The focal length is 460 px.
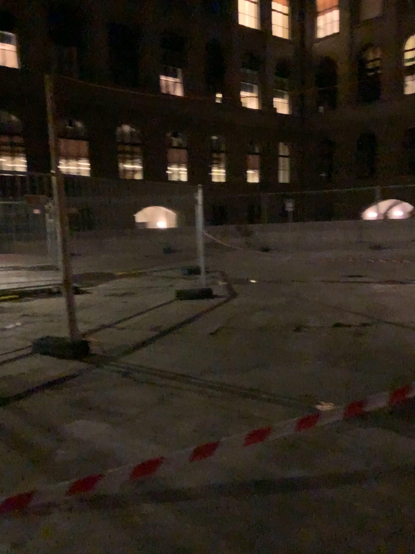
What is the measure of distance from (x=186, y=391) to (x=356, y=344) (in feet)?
6.45

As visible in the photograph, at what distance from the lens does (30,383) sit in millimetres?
4082

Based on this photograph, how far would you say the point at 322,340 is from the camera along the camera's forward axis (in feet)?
16.2

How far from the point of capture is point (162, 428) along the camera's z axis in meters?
3.15

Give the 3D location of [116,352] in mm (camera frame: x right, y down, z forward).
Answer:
(-957, 870, 4902)

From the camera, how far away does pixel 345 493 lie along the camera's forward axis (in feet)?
7.62

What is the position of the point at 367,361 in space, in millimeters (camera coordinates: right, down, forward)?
(1491, 838, 4266)

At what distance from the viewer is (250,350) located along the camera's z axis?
4.78 meters

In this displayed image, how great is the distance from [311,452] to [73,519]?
1.38 metres

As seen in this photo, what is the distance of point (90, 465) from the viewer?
8.92 ft

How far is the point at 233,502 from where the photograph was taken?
2.29 metres

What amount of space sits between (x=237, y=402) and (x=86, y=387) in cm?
134

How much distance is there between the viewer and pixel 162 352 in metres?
4.88

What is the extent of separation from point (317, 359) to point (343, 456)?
172 cm

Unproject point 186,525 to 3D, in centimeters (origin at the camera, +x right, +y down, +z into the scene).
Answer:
(-10, 118, 213)

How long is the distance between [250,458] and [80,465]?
39.8 inches

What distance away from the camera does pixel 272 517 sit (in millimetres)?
2162
